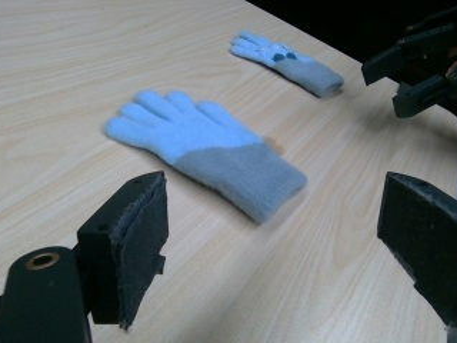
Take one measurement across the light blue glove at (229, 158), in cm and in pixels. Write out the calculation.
Actual span ≈ 12.9 cm
Edge pixels: (134, 103), (292, 195)
Span in the image = √((292 − 134)² + (195 − 103)²) = 183 px
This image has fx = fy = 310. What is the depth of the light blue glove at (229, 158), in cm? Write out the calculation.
Distance = focal length × actual span / span in the image = 310 × 12.9 / 183 = 21.9 cm
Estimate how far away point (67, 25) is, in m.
0.28
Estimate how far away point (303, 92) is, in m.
0.33
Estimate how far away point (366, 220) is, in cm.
21.8
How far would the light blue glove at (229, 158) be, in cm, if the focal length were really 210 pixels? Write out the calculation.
Distance = focal length × actual span / span in the image = 210 × 12.9 / 183 = 14.8 cm
